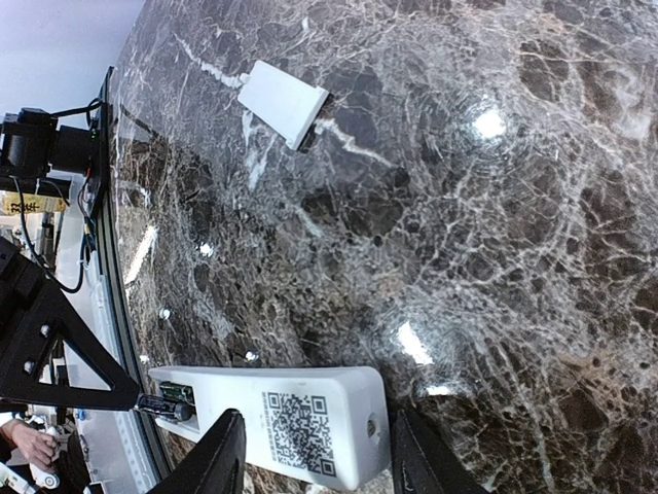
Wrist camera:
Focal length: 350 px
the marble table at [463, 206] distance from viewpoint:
9.0 centimetres
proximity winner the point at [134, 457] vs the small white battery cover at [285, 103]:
The small white battery cover at [285, 103]
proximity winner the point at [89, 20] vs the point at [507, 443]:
The point at [507, 443]
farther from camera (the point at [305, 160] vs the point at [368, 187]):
The point at [305, 160]
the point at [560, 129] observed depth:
7.1 centimetres
